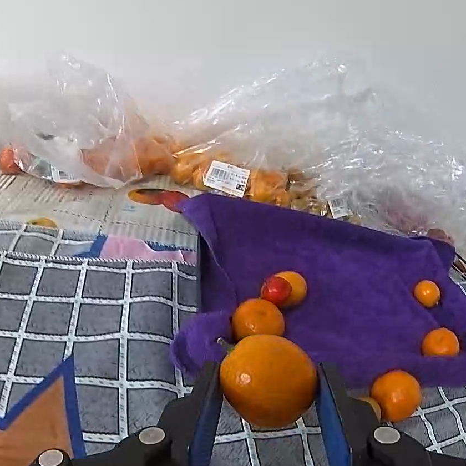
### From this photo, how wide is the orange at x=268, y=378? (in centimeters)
3.2 cm

